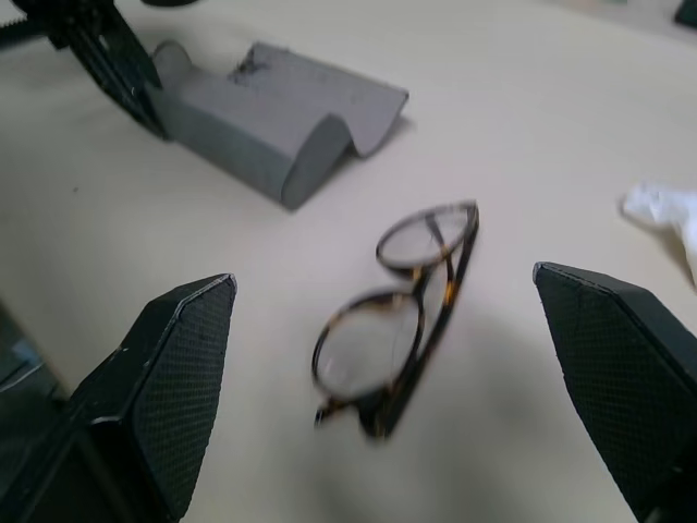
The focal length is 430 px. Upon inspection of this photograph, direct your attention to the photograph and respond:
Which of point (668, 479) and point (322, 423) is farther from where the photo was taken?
point (322, 423)

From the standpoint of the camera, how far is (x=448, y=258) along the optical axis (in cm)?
21.8

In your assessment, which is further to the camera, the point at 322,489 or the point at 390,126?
the point at 390,126

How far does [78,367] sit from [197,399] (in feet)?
0.413

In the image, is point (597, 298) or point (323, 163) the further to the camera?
point (323, 163)

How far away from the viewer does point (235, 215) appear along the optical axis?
235 mm

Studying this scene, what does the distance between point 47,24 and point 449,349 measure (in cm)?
27.8

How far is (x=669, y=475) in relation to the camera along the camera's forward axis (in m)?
0.060

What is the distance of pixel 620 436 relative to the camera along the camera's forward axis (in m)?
0.071

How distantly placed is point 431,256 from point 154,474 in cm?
17.7

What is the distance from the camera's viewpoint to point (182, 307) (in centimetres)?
7.5

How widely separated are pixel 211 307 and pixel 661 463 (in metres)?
0.079

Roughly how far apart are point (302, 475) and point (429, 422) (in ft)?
0.163

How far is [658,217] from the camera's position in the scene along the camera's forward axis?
0.232 m

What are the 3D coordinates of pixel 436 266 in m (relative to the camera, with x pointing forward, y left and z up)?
(0.214, -0.045, -0.003)

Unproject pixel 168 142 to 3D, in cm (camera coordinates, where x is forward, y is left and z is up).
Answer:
(27.8, 11.5, 7.6)

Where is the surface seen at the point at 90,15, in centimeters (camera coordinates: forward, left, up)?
(24.6, 14.8, 14.1)

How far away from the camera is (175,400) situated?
0.222ft

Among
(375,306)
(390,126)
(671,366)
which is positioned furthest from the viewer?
(390,126)

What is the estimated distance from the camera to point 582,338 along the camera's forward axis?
0.082 m

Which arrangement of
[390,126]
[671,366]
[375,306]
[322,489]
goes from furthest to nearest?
[390,126], [375,306], [322,489], [671,366]

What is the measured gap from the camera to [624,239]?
0.231 m

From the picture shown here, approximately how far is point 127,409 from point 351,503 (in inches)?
4.22
